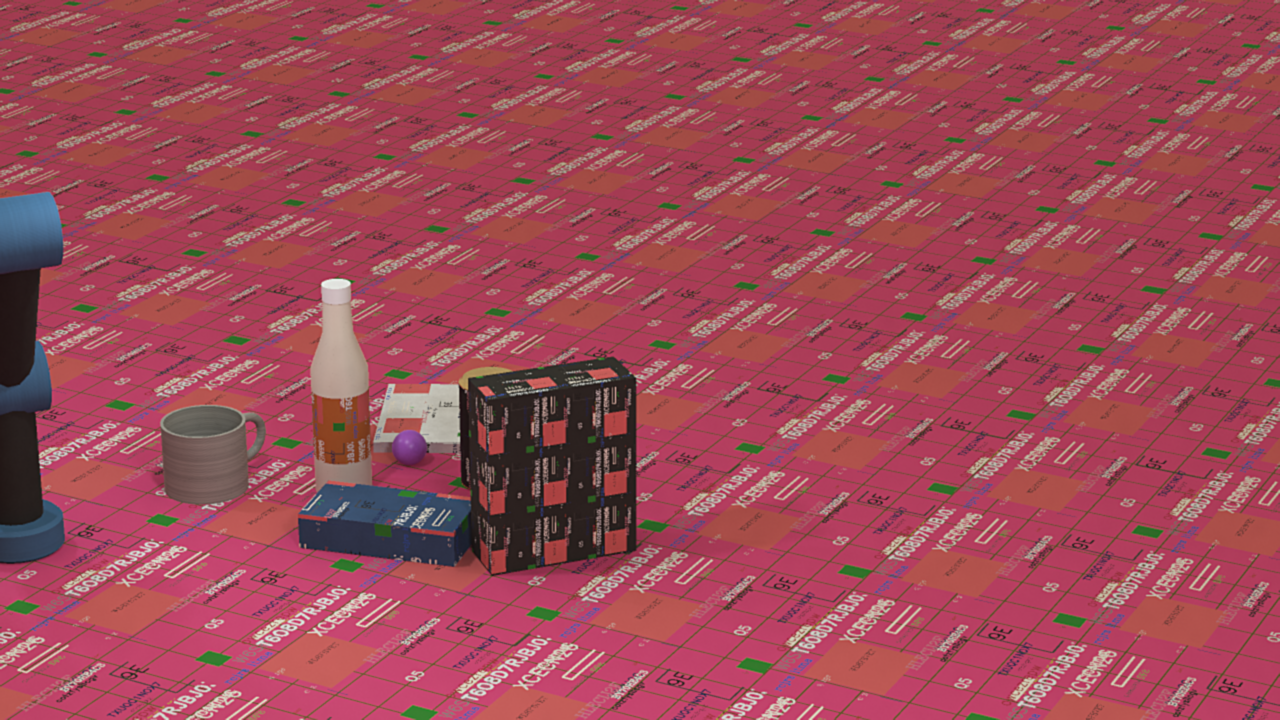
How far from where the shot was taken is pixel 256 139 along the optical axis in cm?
428.9

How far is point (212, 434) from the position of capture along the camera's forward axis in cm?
318.3

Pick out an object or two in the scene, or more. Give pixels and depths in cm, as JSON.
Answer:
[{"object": "bottle", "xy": [340, 395], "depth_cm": 308.8}, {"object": "ball", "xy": [409, 447], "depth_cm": 319.2}]

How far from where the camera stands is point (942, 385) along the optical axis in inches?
134.89

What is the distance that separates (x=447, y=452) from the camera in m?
3.244

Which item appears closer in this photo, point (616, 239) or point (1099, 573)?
point (1099, 573)

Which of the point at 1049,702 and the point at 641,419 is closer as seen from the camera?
the point at 1049,702

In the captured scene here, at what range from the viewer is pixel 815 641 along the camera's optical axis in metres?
2.831

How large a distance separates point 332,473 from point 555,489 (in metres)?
0.293

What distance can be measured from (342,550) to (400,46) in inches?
73.61

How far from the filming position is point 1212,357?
3507mm

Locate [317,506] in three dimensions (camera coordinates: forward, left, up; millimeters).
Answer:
(3022, 328, -149)

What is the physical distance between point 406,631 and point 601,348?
29.79 inches

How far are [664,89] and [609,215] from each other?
59.1 centimetres

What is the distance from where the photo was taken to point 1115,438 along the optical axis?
129.28 inches

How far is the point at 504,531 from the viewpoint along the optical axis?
2949mm

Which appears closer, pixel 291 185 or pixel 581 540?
pixel 581 540

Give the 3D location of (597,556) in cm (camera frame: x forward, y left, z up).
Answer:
(300.0, 4.3, -19.8)
